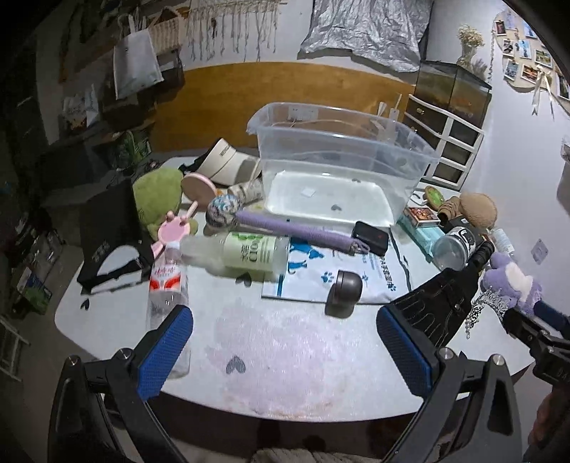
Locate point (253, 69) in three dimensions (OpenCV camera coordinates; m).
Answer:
(-0.159, -0.942, 0.893)

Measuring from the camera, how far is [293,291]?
35.5 cm

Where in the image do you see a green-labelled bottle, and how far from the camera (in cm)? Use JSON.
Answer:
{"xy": [246, 253], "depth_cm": 34.1}

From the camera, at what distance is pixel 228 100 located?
3.385 ft

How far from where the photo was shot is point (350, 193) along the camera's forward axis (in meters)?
0.443

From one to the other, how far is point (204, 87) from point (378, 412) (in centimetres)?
148.9

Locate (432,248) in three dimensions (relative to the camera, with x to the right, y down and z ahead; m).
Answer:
(0.330, 0.011, 0.401)

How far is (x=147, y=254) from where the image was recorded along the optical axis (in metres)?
0.336

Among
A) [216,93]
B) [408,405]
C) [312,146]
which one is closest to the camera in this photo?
[408,405]

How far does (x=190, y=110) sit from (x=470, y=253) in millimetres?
1478

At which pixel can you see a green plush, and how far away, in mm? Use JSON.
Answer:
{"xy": [160, 196], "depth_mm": 401}

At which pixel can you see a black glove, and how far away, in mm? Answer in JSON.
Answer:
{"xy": [438, 303], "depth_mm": 303}

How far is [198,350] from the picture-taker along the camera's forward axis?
0.914 feet

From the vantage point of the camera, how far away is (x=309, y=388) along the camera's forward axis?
249mm

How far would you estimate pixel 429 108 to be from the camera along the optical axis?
565 millimetres

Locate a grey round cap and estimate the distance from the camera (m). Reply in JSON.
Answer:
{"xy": [343, 293], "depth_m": 0.304}

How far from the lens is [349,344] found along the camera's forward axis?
0.966ft

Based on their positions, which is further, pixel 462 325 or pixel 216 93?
pixel 216 93

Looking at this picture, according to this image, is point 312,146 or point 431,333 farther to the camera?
point 312,146

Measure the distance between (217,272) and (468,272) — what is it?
20.10 inches

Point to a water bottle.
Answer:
(165, 291)

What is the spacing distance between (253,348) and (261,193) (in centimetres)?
34.8

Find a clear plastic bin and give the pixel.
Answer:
(409, 150)
